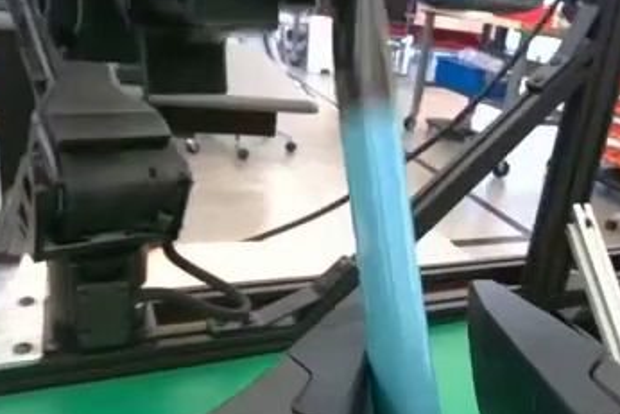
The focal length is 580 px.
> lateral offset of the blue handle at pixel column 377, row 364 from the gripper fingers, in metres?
left 0.011 m
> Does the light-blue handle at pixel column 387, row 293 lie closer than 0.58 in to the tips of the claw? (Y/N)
N
